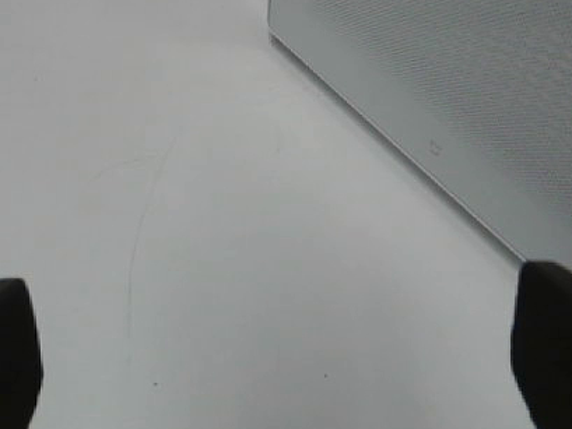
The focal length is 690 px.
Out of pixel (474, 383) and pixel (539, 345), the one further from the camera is pixel (474, 383).
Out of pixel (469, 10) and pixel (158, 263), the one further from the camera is pixel (158, 263).
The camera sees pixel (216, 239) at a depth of 0.420 metres.
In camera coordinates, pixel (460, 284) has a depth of 0.410 metres.
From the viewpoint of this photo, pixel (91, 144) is 0.461 metres away.
